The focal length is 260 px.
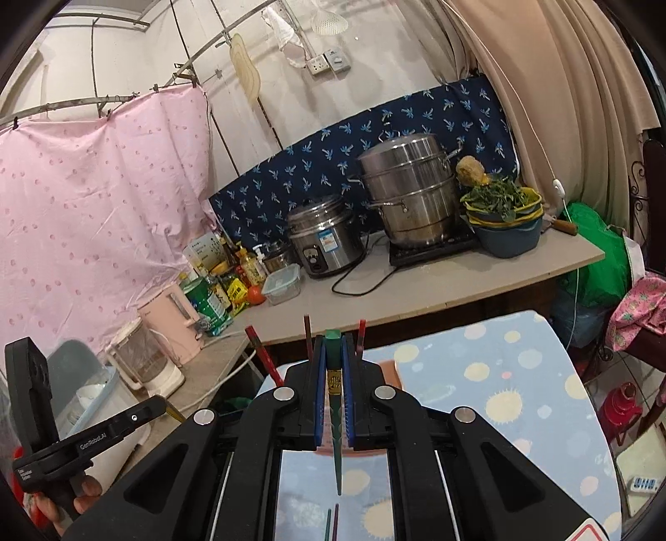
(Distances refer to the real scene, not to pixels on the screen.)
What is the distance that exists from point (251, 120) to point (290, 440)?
4.510ft

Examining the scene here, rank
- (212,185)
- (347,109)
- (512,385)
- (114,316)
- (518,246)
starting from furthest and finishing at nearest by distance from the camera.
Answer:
(212,185)
(347,109)
(114,316)
(518,246)
(512,385)

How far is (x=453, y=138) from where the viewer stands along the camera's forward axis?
33.65 inches

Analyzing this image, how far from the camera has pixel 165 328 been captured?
0.683m

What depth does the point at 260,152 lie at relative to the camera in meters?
1.146

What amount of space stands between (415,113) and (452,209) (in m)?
0.477

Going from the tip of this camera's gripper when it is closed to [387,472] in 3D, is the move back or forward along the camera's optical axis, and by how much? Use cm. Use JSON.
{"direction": "forward", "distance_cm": 16.7}

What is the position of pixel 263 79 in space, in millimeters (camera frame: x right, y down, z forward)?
(-353, -987, 951)

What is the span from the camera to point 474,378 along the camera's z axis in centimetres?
37.7

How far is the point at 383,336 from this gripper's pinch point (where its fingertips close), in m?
0.577

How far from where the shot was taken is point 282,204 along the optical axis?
1162 mm

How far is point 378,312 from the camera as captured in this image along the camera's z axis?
2.075 feet

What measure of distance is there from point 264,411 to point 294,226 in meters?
0.877

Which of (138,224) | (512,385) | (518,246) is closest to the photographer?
(512,385)

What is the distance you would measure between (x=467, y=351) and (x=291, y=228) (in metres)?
0.714

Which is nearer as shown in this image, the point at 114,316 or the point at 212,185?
the point at 114,316

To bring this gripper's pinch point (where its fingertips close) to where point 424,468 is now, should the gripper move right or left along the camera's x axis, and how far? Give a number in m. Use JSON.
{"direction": "right", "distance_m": 0.019}

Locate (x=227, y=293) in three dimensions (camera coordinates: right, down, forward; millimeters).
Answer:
(-476, 61, 1071)

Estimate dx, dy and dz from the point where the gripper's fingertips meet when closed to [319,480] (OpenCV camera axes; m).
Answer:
(-0.026, 0.286, 0.193)

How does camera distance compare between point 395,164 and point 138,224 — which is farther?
point 138,224

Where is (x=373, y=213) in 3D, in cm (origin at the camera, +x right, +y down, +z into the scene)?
(17.2, -29.5, 111.3)

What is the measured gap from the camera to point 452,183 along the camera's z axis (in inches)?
26.60

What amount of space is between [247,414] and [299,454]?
0.422m

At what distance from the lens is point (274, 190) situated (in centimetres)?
112.7

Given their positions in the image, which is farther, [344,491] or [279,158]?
[279,158]

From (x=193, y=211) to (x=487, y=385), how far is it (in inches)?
51.31

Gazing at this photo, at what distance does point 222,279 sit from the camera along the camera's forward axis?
3.499 ft
